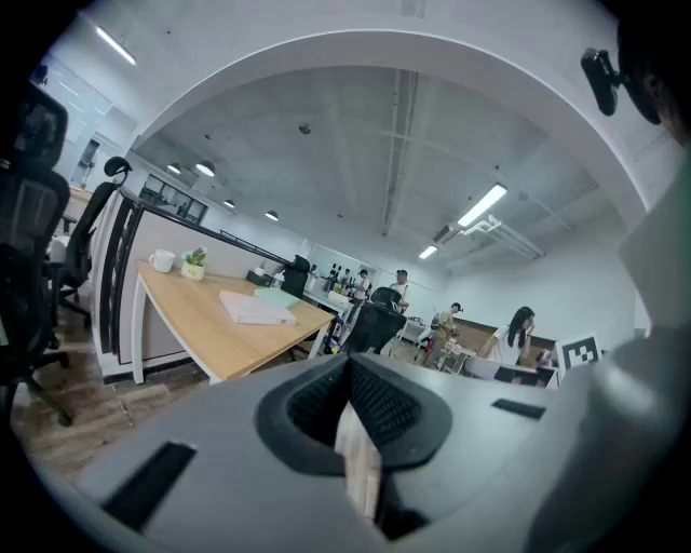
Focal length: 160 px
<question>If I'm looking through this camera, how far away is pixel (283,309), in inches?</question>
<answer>About 33.7 in</answer>
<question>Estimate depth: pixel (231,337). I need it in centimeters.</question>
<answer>About 44.0 cm</answer>
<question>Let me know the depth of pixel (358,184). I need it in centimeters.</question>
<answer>About 386.0 cm</answer>
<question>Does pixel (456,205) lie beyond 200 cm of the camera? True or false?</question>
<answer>True</answer>
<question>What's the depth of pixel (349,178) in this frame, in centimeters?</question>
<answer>About 368.8 cm</answer>
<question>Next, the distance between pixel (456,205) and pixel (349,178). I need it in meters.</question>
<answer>About 2.567 m</answer>
